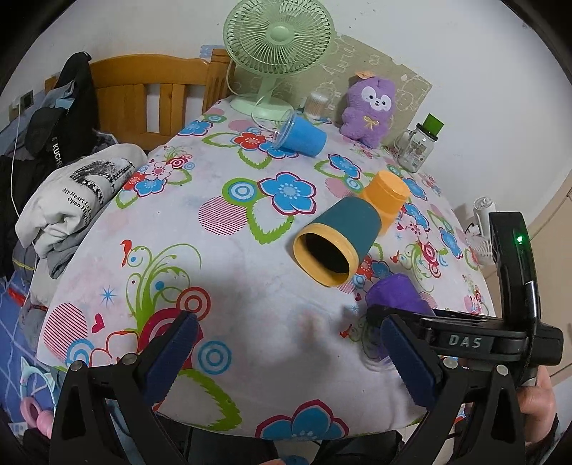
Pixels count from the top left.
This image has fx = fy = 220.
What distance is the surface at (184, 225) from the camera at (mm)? 216
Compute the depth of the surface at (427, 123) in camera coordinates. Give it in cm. 43.3
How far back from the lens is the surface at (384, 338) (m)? 0.102
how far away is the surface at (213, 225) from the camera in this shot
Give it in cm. 22.7
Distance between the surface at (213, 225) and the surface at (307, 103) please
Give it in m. 0.505
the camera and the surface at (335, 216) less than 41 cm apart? Yes.
